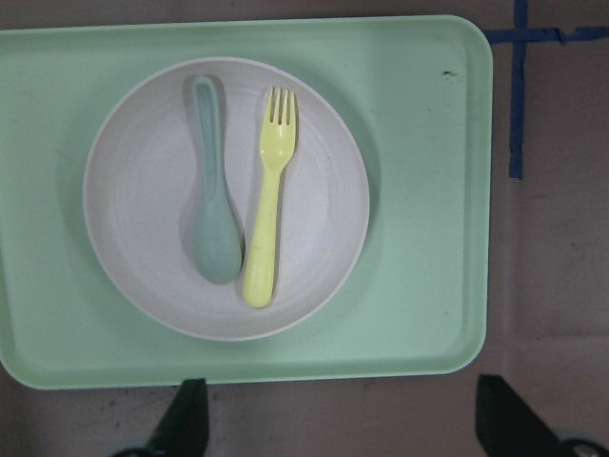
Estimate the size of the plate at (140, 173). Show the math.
Real size ≈ 20.0 cm
Edge pixels: (84, 198), (368, 198)
Size in the image = 368 − 84 = 284 px
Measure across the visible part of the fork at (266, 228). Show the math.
Real size ≈ 16.2 cm
Edge pixels: (257, 307), (284, 89)
Size in the image = √((284 − 257)² + (307 − 89)²) = 220 px
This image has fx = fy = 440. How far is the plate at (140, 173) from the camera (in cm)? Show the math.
Distance = focal length × real size / size in the image = 440 × 20.0 / 284 = 31.0 cm
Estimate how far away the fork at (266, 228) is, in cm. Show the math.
Distance = focal length × real size / size in the image = 440 × 16.2 / 220 = 32.4 cm
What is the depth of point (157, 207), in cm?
33.0
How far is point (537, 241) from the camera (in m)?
0.345
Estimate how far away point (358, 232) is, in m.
0.334
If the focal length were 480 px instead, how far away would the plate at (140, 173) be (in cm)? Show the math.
Distance = focal length × real size / size in the image = 480 × 20.0 / 284 = 33.8 cm
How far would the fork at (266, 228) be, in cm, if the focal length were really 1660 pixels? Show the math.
Distance = focal length × real size / size in the image = 1660 × 16.2 / 220 = 122.2 cm
